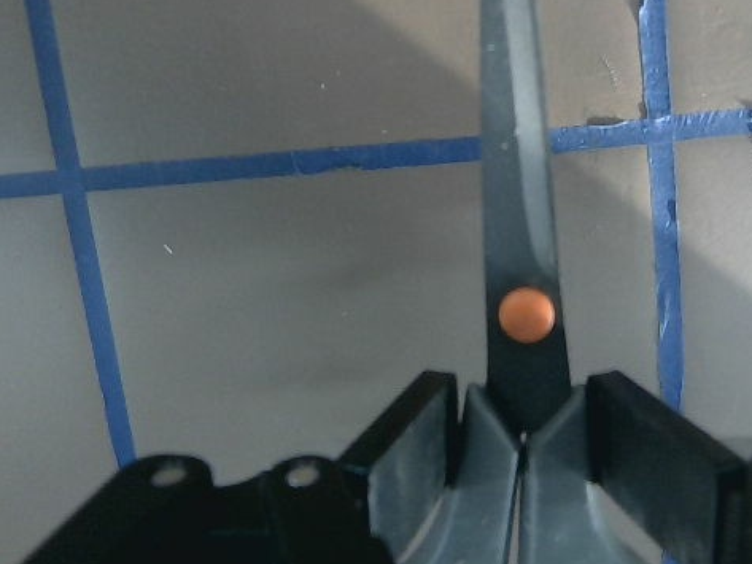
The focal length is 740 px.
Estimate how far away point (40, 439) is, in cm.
32.4
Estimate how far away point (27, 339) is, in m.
0.32
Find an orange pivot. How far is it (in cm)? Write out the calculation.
Position in the image: (525, 310)
Edge pixels: (498, 316), (555, 316)
Size in the image = 555 - 498 = 57 px
Actual size: about 1.1 cm
Distance = focal length * actual size / size in the image = 740 * 1.1 / 57 = 14.3 cm
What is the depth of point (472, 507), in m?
0.14
